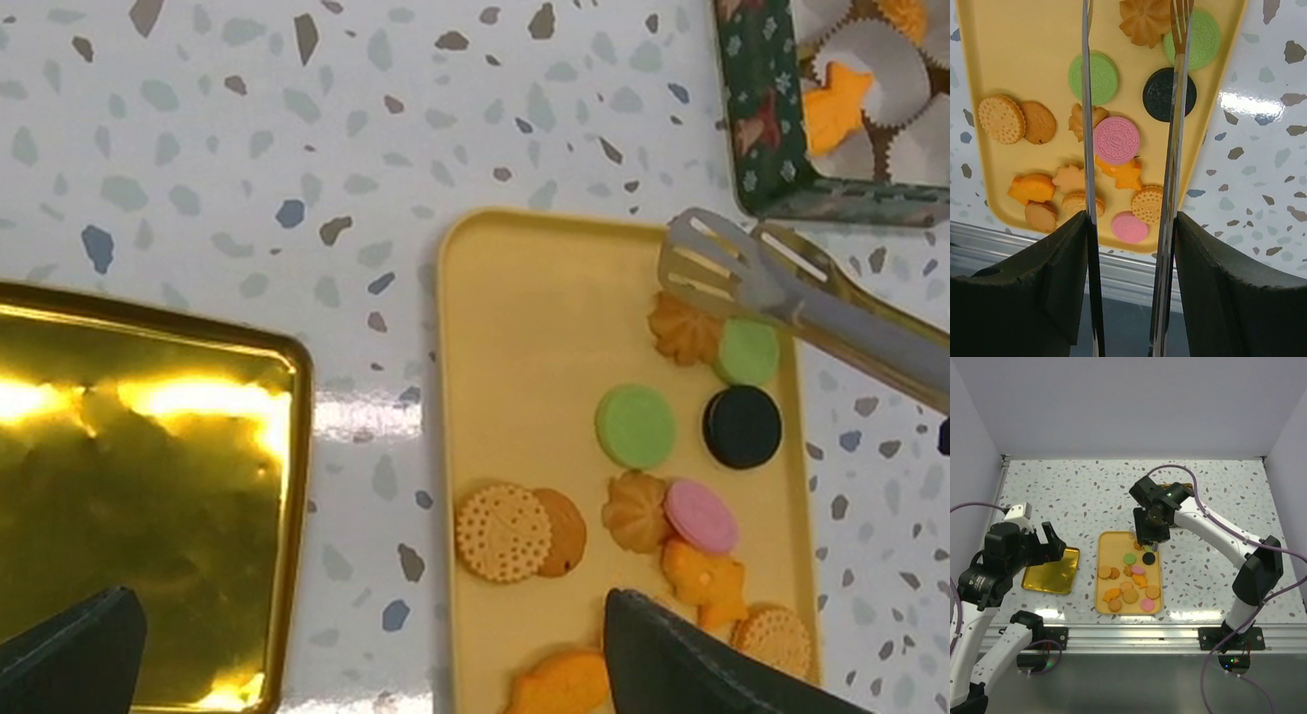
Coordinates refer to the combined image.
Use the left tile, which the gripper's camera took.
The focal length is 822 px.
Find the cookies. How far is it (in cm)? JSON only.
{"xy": [637, 424], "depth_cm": 43.0}
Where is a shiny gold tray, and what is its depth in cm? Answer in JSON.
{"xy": [66, 502], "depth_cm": 34.1}
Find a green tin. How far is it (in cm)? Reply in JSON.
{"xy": [749, 102], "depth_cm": 46.1}
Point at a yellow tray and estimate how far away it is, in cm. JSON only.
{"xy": [530, 354], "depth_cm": 42.0}
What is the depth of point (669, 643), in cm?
11.2
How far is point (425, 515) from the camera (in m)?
0.40
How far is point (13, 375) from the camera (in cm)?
33.8
